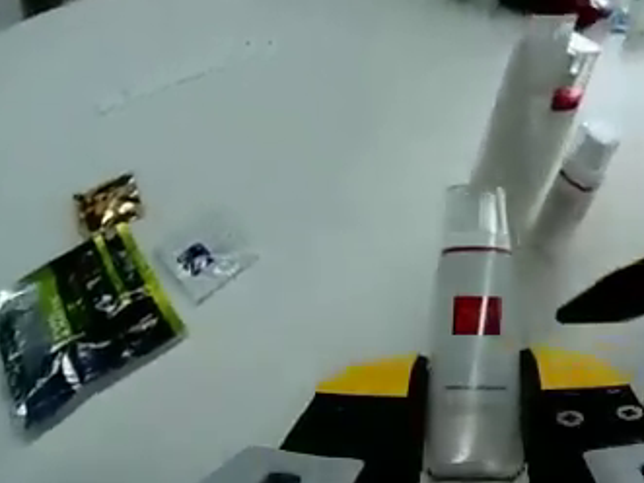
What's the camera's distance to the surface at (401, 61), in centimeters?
54.7
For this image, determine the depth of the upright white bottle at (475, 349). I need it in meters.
0.109
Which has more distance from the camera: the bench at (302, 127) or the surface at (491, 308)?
bench at (302, 127)
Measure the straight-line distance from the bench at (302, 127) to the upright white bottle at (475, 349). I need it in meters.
0.350
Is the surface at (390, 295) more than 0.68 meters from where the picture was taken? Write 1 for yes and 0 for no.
0
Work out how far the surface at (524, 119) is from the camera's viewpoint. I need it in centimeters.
21.5
